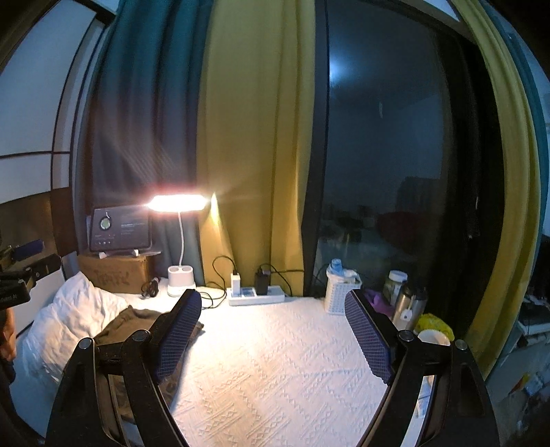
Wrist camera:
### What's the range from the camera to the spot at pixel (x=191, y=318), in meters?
0.094 m

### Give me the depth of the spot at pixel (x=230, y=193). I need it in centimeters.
58.1 cm

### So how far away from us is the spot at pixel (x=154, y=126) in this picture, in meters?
0.514 m

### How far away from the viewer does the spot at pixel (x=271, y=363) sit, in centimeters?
41.8 cm

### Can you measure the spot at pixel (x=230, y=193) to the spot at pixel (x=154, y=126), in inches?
13.2 in

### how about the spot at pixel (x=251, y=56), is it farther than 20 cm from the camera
yes

